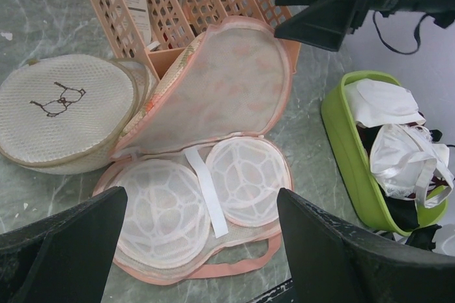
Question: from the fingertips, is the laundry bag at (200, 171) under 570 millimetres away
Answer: Yes.

